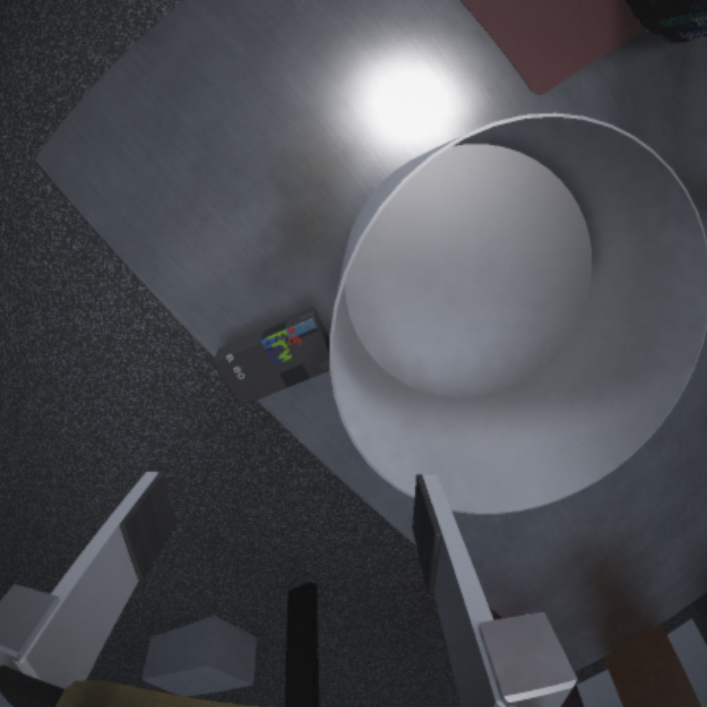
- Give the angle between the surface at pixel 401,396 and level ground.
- 84°
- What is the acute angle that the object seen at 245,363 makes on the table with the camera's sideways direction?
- 22°
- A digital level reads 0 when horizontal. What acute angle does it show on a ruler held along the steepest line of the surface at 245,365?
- 0°
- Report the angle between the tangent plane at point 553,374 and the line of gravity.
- 6°
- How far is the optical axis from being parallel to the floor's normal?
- 27°
